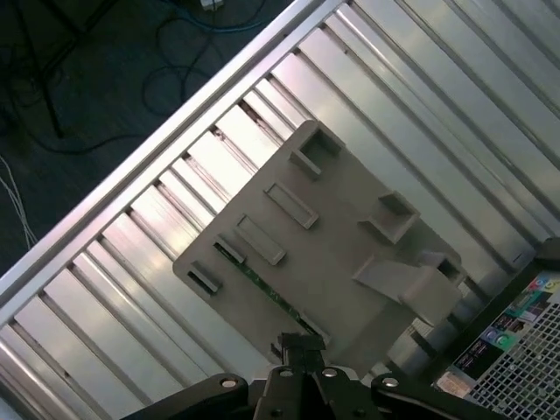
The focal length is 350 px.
Question: Would the grey holder tray at (342, 244) be farther from the viewpoint than the tall angled post at (412, 284)? Answer in JSON.
Answer: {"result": true}

Question: Would the spot at (248, 115) be farther from the viewpoint than the spot at (54, 143)? Answer in JSON.
Answer: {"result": false}

Question: Would the spot at (254, 19) be farther from the viewpoint than the spot at (169, 381)? Answer in JSON.
Answer: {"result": true}

Question: Would the spot at (412, 304) be farther from the viewpoint than the spot at (28, 145)? Answer in JSON.
Answer: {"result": false}

Question: distance from camera to the spot at (542, 166) (m)? Answer in JSON.
Answer: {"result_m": 0.362}

